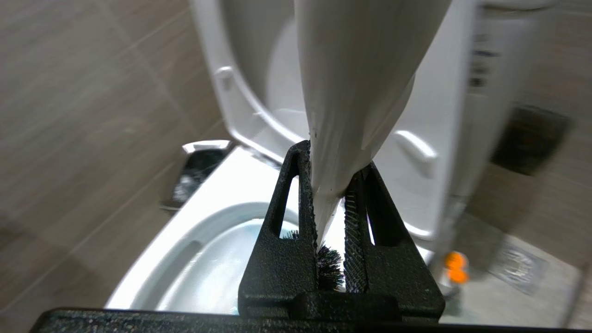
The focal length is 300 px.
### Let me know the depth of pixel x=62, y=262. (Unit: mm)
roughly 730 millimetres

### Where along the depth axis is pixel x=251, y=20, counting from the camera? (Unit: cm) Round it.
roughly 39 centimetres

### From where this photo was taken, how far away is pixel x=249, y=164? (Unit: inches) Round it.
roughly 23 inches

